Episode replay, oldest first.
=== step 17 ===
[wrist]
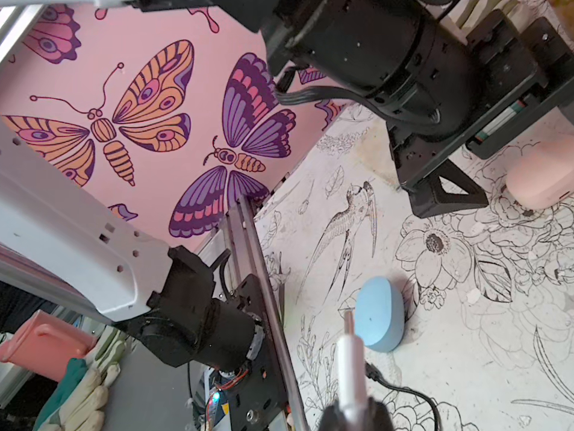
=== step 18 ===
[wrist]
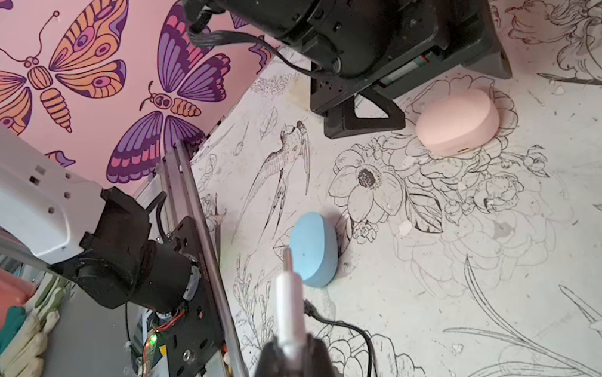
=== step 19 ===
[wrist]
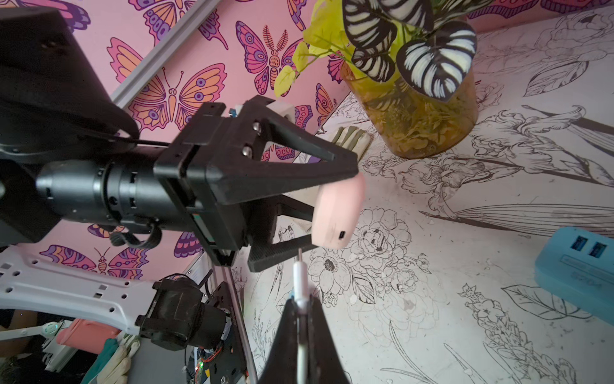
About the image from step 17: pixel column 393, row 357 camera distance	33.3 centimetres
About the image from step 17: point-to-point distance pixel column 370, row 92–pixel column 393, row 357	21.8 centimetres
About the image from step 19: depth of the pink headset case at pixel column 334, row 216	13.0 centimetres
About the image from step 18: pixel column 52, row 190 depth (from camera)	33.9 centimetres
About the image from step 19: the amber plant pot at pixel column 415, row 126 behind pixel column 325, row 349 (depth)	25.5 centimetres
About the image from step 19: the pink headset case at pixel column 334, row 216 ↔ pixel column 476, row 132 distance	32.2 centimetres
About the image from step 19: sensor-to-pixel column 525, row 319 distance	19.2 centimetres
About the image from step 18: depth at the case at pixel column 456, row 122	30.5 centimetres
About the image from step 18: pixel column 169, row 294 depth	44.6 centimetres
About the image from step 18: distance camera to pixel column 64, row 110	63.5 centimetres
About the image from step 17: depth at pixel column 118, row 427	65.8 centimetres
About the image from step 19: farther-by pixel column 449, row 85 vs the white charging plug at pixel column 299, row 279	9.7 centimetres
